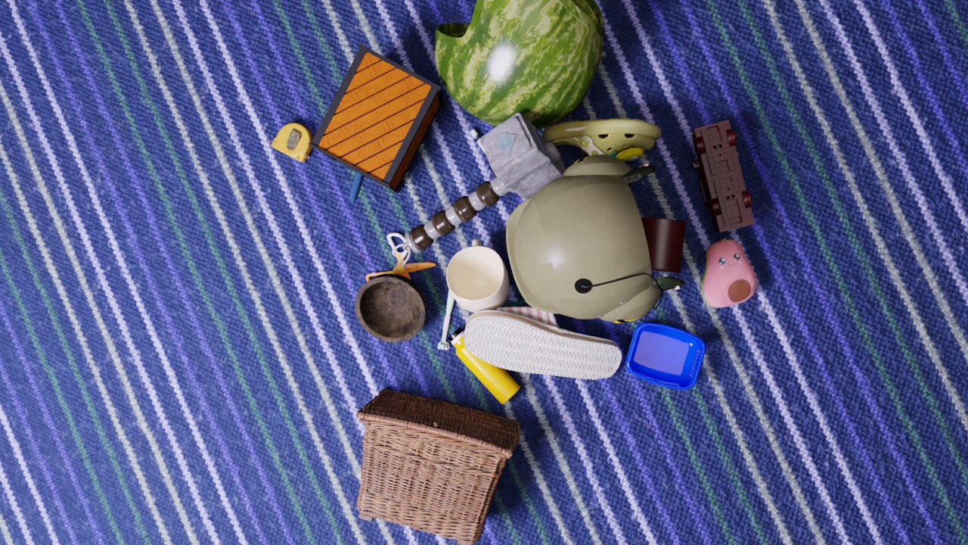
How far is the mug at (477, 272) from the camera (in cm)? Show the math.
Edges: (474, 240), (474, 312)
True size ≈ 12.0 cm
Size in pixels = 312 - 240 = 72 px
Focal length ≈ 690 px
Distance = focal length × true size / size in pixels = 690 × 12.0 / 72 = 115.0 cm
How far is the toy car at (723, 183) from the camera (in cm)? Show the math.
Edges: (708, 125), (735, 228)
True size ≈ 17.3 cm
Size in pixels = √((735 - 708)² + (228 - 125)²) = 106 px
Distance = focal length × true size / size in pixels = 690 × 17.3 / 106 = 112.6 cm
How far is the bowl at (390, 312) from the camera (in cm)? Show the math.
Edges: (355, 309), (425, 309)
True size ≈ 12.0 cm
Size in pixels = 425 - 355 = 70 px
Distance = focal length × true size / size in pixels = 690 × 12.0 / 70 = 118.3 cm
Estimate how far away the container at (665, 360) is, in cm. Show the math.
Edges: (629, 345), (700, 367)
True size ≈ 12.1 cm
Size in pixels = √((700 - 629)² + (367 - 345)²) = 74 px
Distance = focal length × true size / size in pixels = 690 × 12.1 / 74 = 112.8 cm
